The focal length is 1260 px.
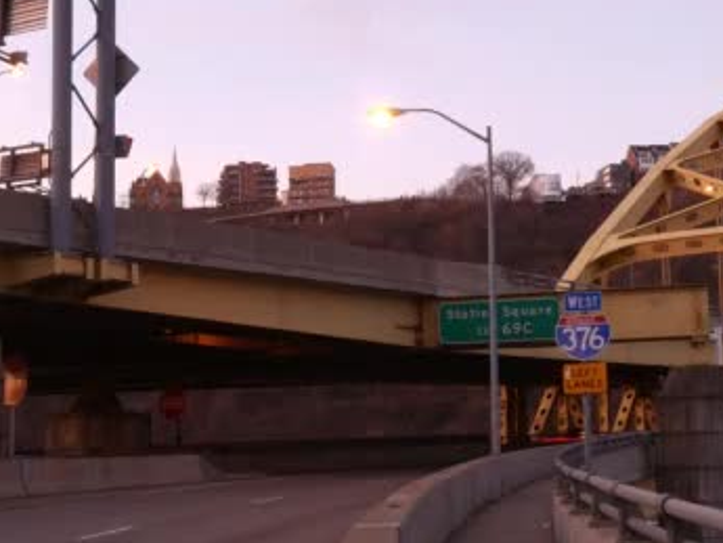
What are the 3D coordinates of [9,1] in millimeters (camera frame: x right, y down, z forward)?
(-8403, -6460, 30854)

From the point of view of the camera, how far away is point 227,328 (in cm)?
3820

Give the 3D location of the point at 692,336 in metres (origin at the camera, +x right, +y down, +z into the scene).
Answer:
(10.67, 2.09, 40.07)

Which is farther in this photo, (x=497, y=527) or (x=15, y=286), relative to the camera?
(x=15, y=286)

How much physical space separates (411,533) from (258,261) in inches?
900

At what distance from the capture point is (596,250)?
165 ft

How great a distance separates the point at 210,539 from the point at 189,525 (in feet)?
8.74

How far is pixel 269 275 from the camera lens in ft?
116

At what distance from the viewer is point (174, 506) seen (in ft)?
85.2

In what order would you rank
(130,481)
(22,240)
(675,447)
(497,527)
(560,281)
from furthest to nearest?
(560,281) > (130,481) > (22,240) > (675,447) > (497,527)

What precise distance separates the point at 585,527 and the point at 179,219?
20902 millimetres

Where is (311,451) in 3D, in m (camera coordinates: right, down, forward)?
(-2.25, 8.10, 56.64)

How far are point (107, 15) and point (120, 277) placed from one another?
6.46 meters

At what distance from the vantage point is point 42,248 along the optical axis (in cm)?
2946

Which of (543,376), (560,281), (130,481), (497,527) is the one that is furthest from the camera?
(543,376)

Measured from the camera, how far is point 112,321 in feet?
123

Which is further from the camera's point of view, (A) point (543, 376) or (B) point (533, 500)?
(A) point (543, 376)

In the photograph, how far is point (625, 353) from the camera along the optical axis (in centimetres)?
4735

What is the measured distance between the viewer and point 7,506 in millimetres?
26274

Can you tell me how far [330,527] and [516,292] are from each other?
864 inches

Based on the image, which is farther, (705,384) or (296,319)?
(296,319)

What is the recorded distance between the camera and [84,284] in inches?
1172

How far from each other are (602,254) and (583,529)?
3817 centimetres
